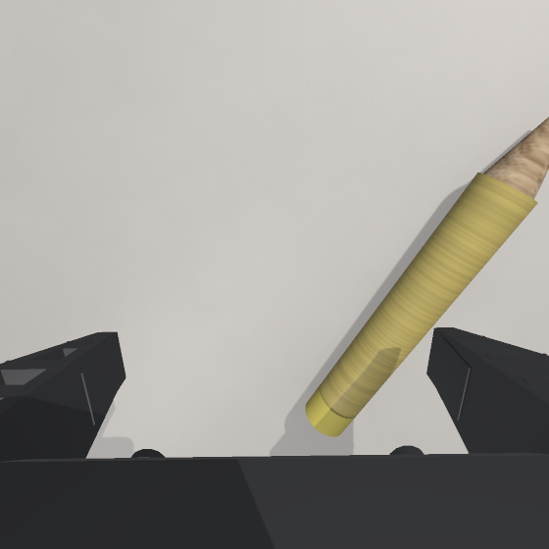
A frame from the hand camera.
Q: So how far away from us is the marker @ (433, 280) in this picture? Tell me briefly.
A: The marker @ (433, 280) is at a depth of 10.6 cm.
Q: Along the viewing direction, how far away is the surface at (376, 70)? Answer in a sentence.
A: The surface at (376, 70) appears at a camera distance of 10.4 cm.
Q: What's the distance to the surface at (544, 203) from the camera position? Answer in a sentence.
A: Looking through the camera, the surface at (544, 203) is about 10.8 cm away.
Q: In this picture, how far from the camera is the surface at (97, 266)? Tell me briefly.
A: The depth at the surface at (97, 266) is 14.8 cm.
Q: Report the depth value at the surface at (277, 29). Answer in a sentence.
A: Looking through the camera, the surface at (277, 29) is about 10.5 cm away.
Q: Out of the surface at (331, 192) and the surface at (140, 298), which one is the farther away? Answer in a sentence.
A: Comparing the surface at (331, 192) with the surface at (140, 298), the object at greater depth is the surface at (140, 298).
